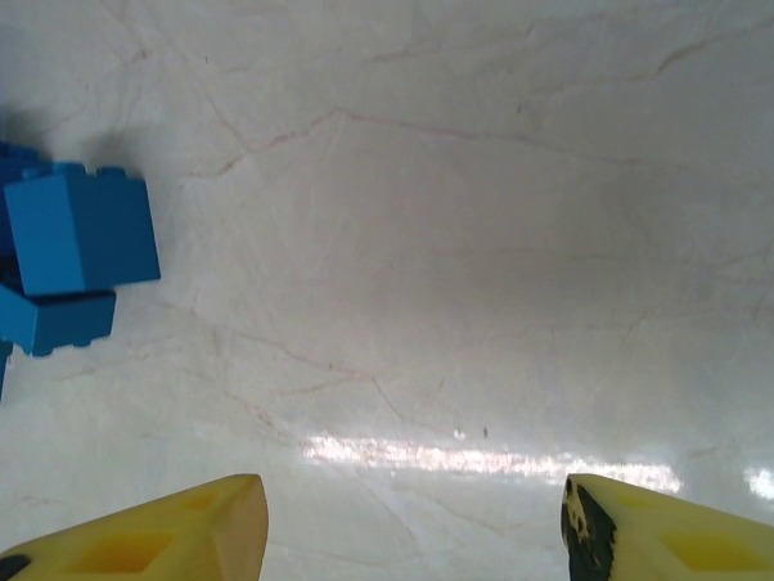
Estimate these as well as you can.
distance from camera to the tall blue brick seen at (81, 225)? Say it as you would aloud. Seventeen centimetres.
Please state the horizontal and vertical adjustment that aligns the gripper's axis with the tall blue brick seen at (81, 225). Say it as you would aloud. Eleven centimetres to the left; two centimetres up.
